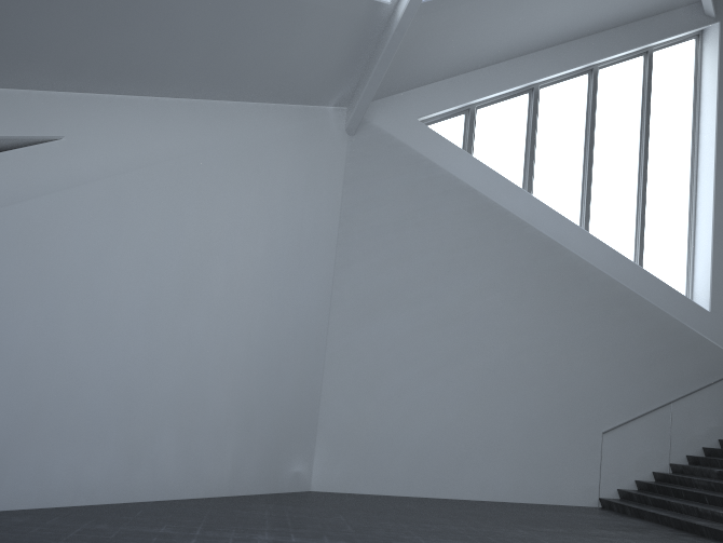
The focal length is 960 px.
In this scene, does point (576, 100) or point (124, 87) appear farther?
point (576, 100)

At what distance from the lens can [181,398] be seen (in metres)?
11.6

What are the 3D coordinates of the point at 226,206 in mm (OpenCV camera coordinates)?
(-1718, -828, 12298)

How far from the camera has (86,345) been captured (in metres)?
10.1

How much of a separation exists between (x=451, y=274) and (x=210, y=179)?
521cm

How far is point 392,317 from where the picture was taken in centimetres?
1529

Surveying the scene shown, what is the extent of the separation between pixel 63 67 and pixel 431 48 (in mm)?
6955

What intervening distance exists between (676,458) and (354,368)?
6.48 m

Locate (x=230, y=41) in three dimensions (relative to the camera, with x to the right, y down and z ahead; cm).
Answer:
(-156, -274, 1144)

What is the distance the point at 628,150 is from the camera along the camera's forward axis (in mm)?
18214

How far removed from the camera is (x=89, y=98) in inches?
406

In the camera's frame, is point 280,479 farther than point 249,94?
Yes

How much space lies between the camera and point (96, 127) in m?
10.3

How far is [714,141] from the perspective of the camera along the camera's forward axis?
18324mm

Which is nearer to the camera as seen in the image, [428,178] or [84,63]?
[84,63]

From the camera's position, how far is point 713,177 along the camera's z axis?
1820 centimetres

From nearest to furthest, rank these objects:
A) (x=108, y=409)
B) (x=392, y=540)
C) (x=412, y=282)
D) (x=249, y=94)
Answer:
(x=392, y=540), (x=108, y=409), (x=249, y=94), (x=412, y=282)

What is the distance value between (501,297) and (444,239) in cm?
143

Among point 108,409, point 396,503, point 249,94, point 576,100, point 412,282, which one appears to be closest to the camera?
point 108,409

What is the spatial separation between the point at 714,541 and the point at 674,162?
8.77 m

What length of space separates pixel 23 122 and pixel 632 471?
1196cm

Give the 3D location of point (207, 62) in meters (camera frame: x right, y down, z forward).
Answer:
(-1.82, -2.49, 11.44)

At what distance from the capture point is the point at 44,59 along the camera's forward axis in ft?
30.9
